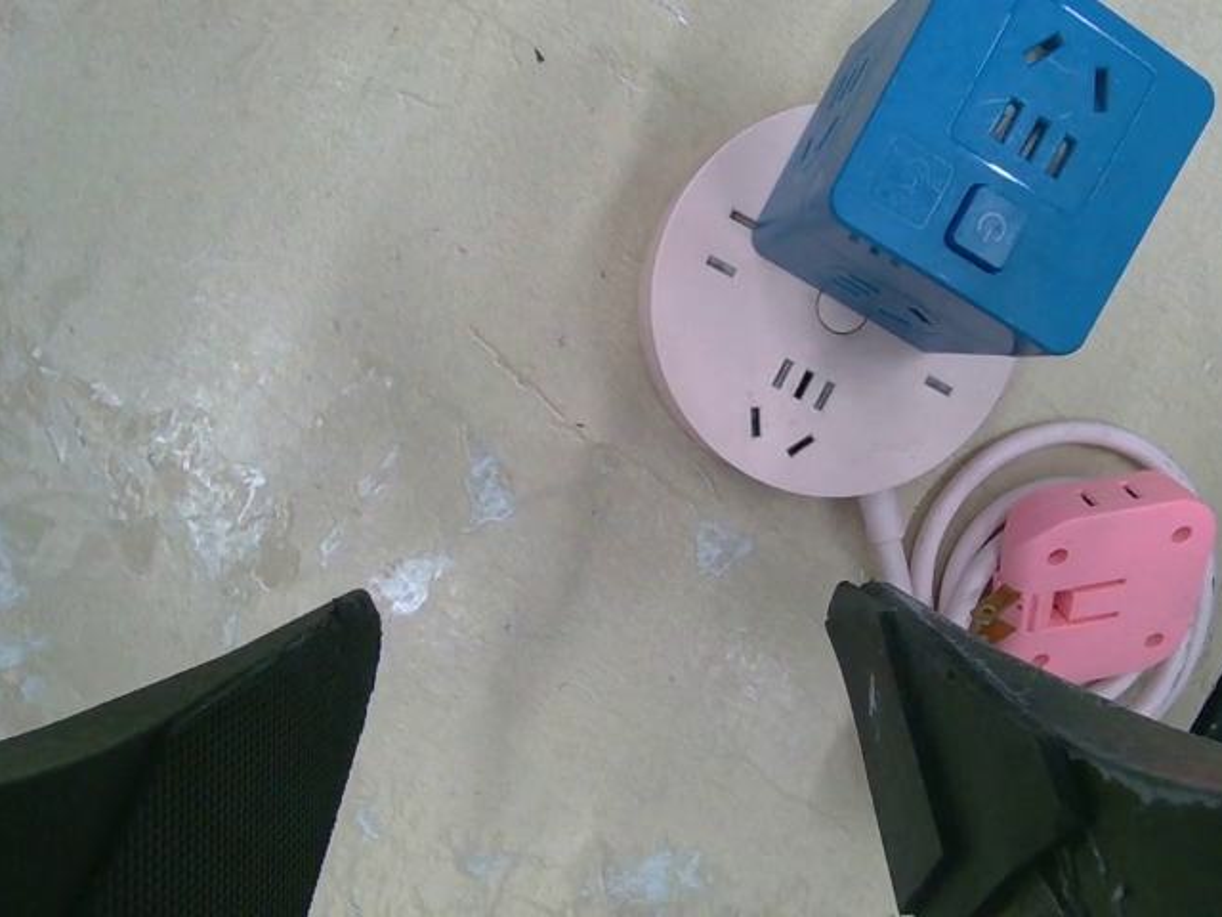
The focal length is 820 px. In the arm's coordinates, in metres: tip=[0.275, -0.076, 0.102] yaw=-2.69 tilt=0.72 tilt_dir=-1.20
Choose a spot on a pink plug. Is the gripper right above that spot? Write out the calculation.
Pink plug: at (1106, 539)
Spot straight below the gripper: (609, 510)
Gap right in the image ~ 0.136 m
Gap up in the image ~ -0.004 m
Image right, in the arm's axes = (cos(yaw), sin(yaw)) = (cos(-2.69), sin(-2.69)) = (-0.900, -0.436)
Image up, in the arm's axes = (-sin(yaw), cos(yaw)) = (0.436, -0.900)
Move = gap right * image right + gap up * image up = 0.136 * (-0.900, -0.436) + (-0.004) * (0.436, -0.900) = (-0.124, -0.056) m
Goal = tip + move = (0.275, -0.076) + (-0.124, -0.056) = (0.151, -0.132) m
Distance to move = sqrt((-0.124)**2 + (-0.056)**2) = 0.136 m
Lined up (within 0.02 m)? 0.136 >= 0.02, so no
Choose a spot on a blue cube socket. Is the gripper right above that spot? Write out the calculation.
Blue cube socket: at (1009, 119)
Spot straight below the gripper: (609, 510)
Gap right in the image ~ 0.070 m
Gap up in the image ~ 0.087 m
Image right, in the arm's axes = (cos(yaw), sin(yaw)) = (cos(-2.69), sin(-2.69)) = (-0.900, -0.436)
Image up, in the arm's axes = (-sin(yaw), cos(yaw)) = (0.436, -0.900)
Move = gap right * image right + gap up * image up = 0.070 * (-0.900, -0.436) + 0.087 * (0.436, -0.900) = (-0.025, -0.109) m
Goal = tip + move = (0.275, -0.076) + (-0.025, -0.109) = (0.250, -0.185) m
Distance to move = sqrt((-0.025)**2 + (-0.109)**2) = 0.112 m
Lined up (within 0.02 m)? 0.112 >= 0.02, so no
